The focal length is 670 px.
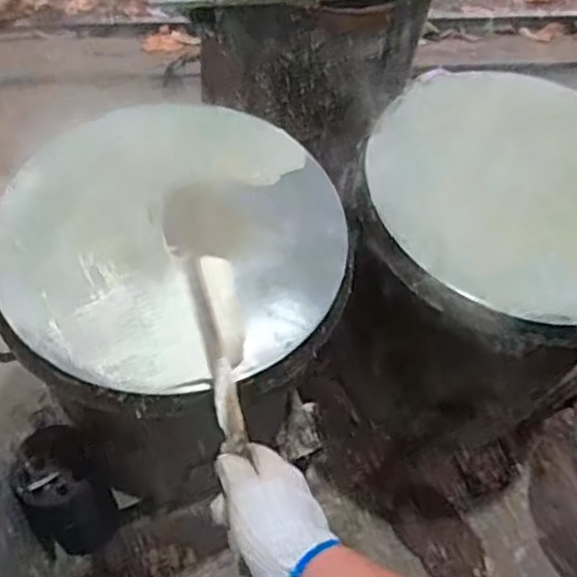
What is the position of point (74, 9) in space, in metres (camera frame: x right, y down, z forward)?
(-0.763, -0.995, 2.266)

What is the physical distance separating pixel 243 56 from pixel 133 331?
1.686 ft

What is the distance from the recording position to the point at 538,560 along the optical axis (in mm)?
1447

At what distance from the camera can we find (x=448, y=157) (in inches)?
32.37

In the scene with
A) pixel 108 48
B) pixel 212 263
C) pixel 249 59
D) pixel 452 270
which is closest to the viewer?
pixel 212 263

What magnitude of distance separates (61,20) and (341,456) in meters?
1.74

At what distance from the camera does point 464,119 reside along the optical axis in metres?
0.85

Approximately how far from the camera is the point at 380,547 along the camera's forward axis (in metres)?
1.42

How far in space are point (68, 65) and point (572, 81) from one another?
68.00 inches

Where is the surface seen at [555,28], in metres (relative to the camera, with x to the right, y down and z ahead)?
(1.011, -0.984, 2.467)

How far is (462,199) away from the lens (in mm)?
801

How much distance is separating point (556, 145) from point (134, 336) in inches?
21.78

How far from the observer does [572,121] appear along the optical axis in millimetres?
844

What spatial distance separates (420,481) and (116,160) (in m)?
1.01

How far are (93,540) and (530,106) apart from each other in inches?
34.14

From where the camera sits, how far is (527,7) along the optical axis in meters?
2.50

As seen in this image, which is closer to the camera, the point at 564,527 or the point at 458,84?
the point at 458,84

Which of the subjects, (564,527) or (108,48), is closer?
(564,527)

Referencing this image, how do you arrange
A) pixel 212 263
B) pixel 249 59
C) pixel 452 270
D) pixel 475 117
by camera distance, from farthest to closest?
pixel 249 59 → pixel 475 117 → pixel 452 270 → pixel 212 263

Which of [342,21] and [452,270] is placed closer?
[452,270]

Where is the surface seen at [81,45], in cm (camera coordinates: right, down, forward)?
(-70.4, -82.8, 217.7)

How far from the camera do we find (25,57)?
211.6 cm

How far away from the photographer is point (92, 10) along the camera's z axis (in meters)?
2.27
